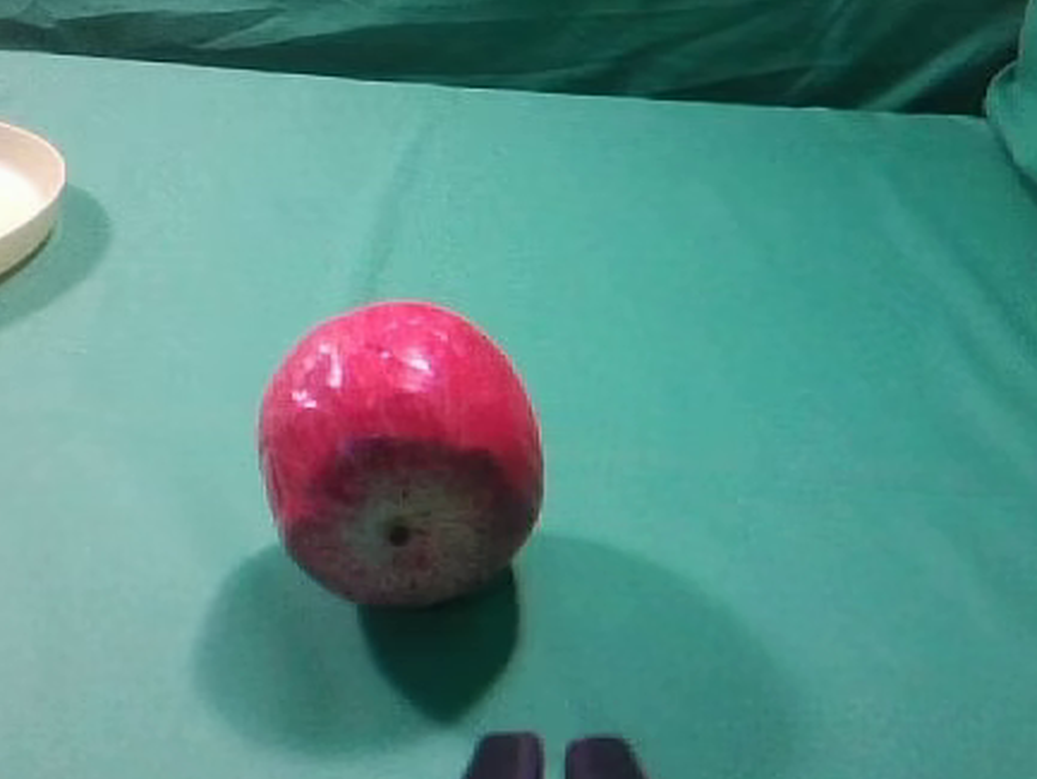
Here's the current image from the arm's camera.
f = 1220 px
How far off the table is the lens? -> 23.7 centimetres
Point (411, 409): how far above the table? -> 7.1 centimetres
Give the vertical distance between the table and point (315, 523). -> 4.4 centimetres
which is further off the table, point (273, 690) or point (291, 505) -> point (291, 505)
